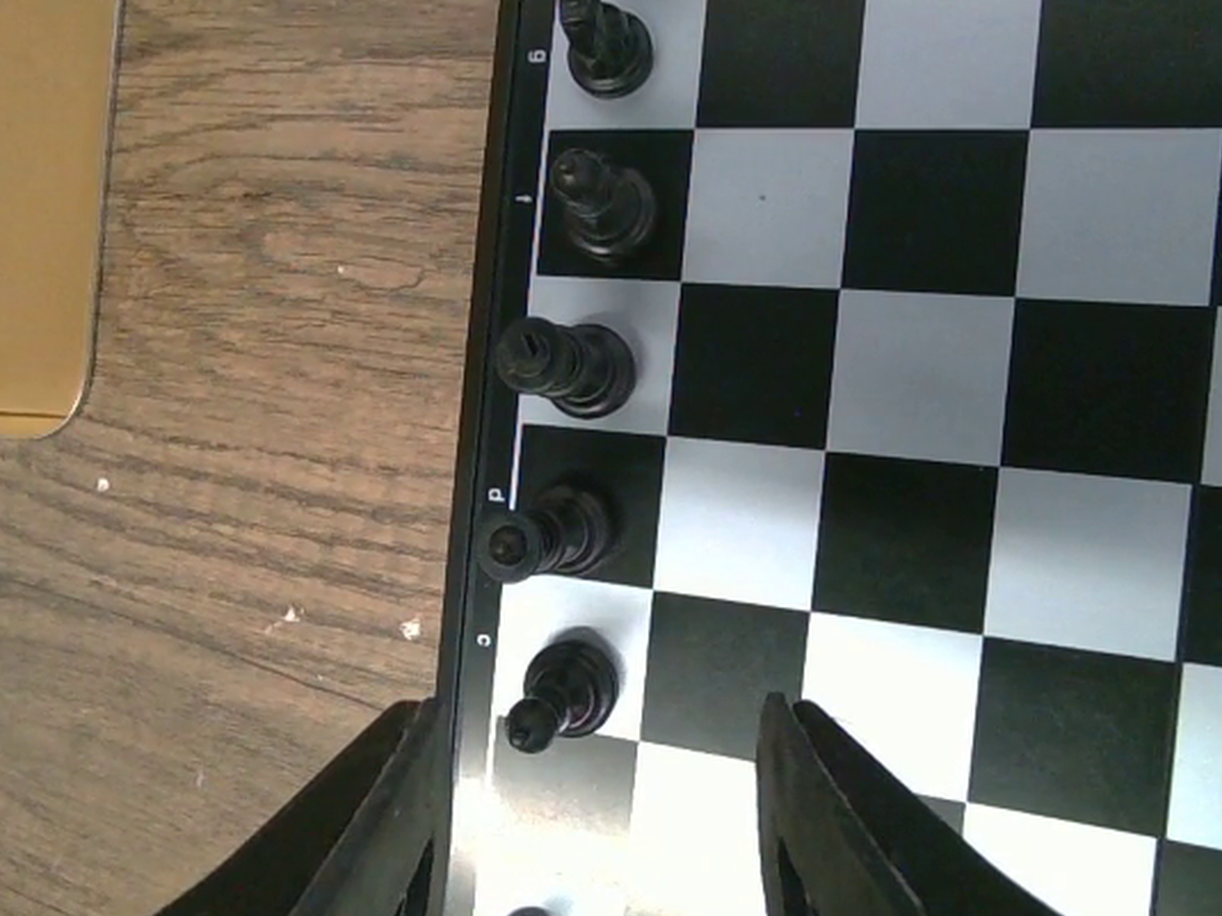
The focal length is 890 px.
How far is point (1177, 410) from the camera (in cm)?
15.7
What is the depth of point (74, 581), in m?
0.245
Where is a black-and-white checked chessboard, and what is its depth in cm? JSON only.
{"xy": [960, 462], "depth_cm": 16.7}
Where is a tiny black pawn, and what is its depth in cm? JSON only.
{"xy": [569, 702], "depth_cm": 17.3}
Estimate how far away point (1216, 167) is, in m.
0.156
